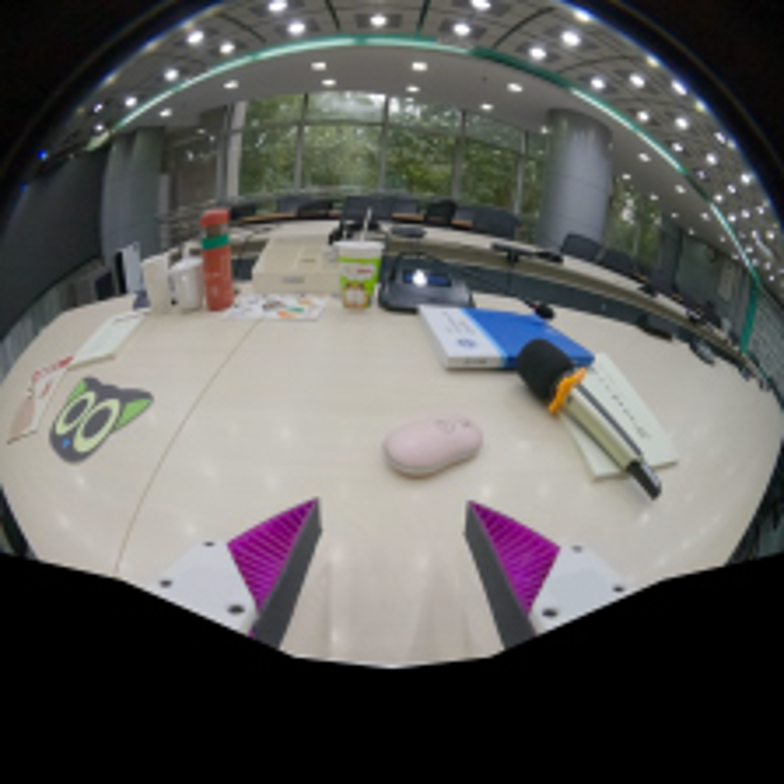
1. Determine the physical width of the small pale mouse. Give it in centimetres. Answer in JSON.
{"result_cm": 4.6}
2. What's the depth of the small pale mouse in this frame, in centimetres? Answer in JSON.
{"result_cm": 27.4}
